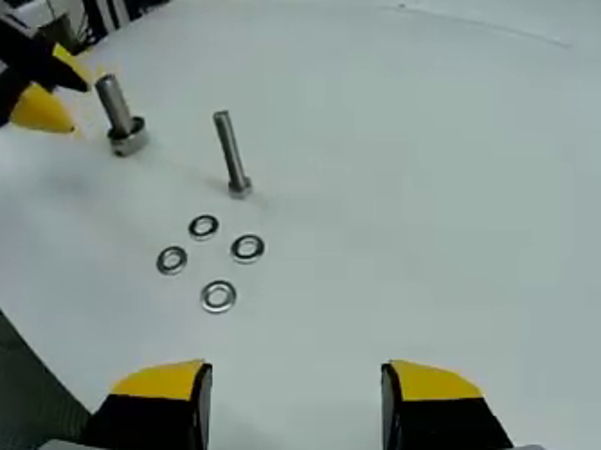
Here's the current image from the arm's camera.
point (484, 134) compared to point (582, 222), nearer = point (582, 222)
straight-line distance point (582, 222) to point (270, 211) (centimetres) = 20.8
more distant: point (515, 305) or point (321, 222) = point (321, 222)
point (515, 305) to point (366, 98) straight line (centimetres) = 21.5
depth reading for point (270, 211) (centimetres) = 23.7
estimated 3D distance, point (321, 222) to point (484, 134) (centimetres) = 15.5
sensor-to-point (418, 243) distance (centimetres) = 20.9
